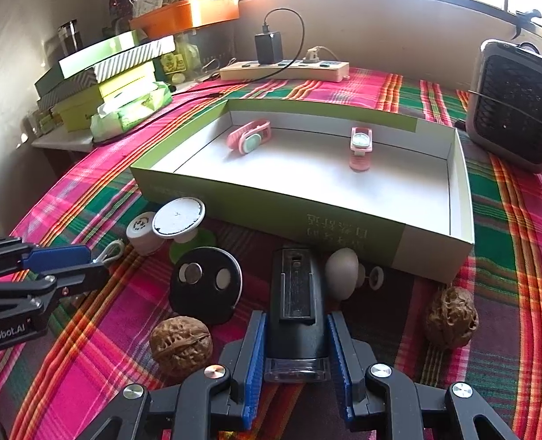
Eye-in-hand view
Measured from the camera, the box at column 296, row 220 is 6.0 inches away.
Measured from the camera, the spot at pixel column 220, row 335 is 5.1 inches away.
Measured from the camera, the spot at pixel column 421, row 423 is 1.8 inches away.
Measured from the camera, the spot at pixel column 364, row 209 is 7.1 inches away.
